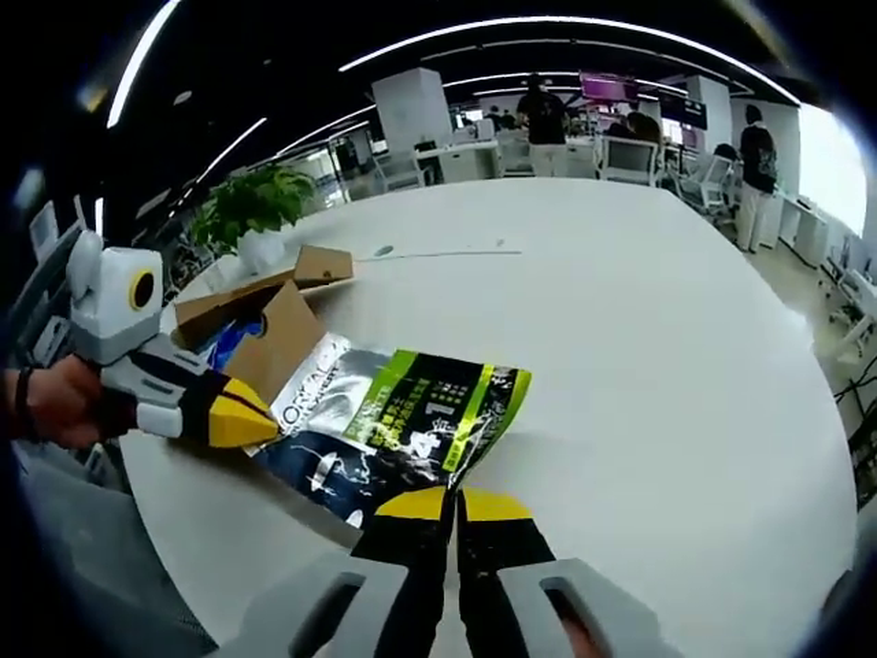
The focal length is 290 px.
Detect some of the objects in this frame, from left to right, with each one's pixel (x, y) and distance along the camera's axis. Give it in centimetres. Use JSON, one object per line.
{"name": "blue plastic package", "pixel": [233, 333], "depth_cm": 28.4}
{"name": "green potted plant", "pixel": [244, 215], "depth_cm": 53.3}
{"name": "open cardboard box", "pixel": [266, 361], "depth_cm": 22.7}
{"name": "white office chair", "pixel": [402, 170], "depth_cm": 278.4}
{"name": "white office chair", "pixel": [513, 147], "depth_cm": 233.6}
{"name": "white desk", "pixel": [581, 150], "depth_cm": 204.3}
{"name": "white office chair", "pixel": [620, 159], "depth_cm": 161.6}

